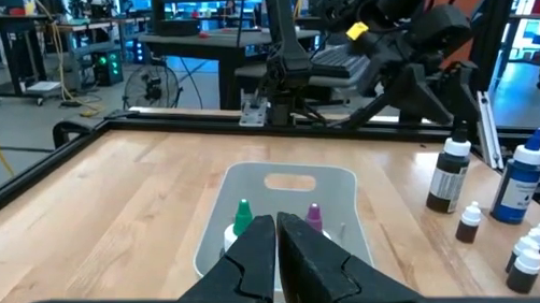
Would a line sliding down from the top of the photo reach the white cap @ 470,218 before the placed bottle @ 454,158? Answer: no
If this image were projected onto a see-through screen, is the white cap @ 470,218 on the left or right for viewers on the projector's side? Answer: right
